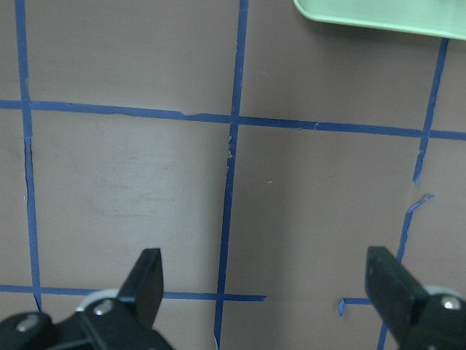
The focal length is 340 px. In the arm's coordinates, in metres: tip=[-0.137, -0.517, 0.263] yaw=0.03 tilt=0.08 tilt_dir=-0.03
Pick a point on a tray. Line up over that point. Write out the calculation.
Tray: at (378, 15)
Spot straight below the gripper: (235, 160)
Offset right in the picture ~ 0.166 m
Offset up in the picture ~ 0.164 m
Picture right, in the arm's axes = (cos(yaw), sin(yaw)) = (cos(0.03), sin(0.03)) = (1.000, 0.030)
Picture up, in the arm's axes = (-sin(yaw), cos(yaw)) = (-0.030, 1.000)
Move = offset right * picture right + offset up * picture up = 0.166 * (1.000, 0.030) + 0.164 * (-0.030, 1.000) = (0.161, 0.169) m
Target = tip + move = (-0.137, -0.517) + (0.161, 0.169) = (0.024, -0.348) m
Distance to move = sqrt(0.161**2 + 0.169**2) = 0.233 m
Lined up before the move (within 0.02 m)? 0.233 >= 0.02, so no
